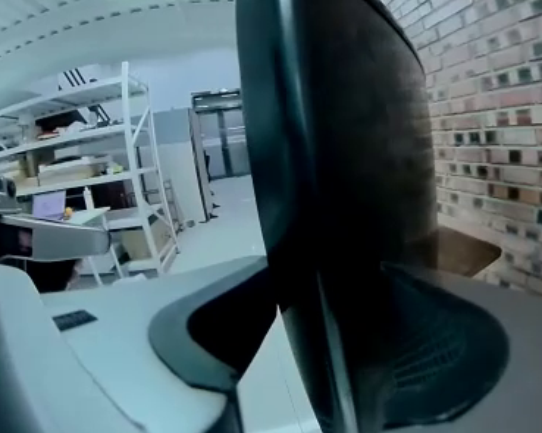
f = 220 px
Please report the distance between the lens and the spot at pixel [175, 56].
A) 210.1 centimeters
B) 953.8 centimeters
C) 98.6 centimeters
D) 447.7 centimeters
D
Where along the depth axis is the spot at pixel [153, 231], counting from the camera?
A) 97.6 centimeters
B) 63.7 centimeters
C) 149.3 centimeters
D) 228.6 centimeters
D
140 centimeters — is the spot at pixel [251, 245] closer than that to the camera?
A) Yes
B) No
B
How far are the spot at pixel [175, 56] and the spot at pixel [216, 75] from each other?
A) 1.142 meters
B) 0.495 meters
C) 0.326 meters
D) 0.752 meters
A
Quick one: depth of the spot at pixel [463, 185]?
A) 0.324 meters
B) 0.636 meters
B
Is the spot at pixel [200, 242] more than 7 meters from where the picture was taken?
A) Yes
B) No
B
